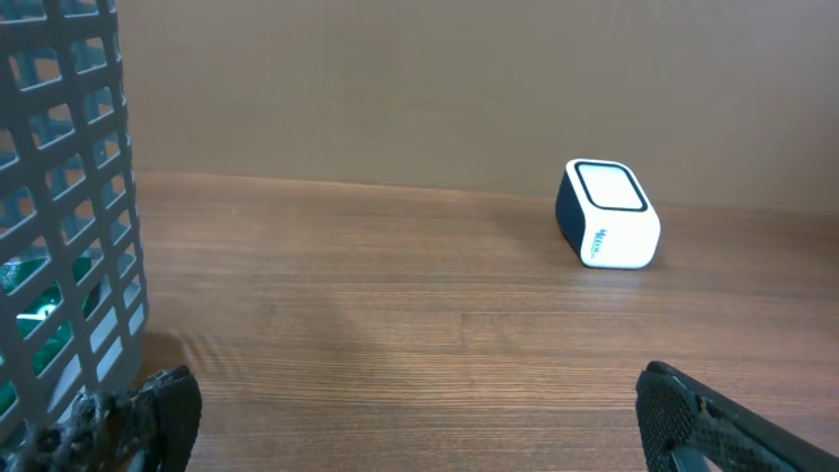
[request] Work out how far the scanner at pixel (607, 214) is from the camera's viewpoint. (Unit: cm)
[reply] Looks like 46.3 cm.
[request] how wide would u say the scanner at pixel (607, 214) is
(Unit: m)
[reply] 0.114 m, roughly.
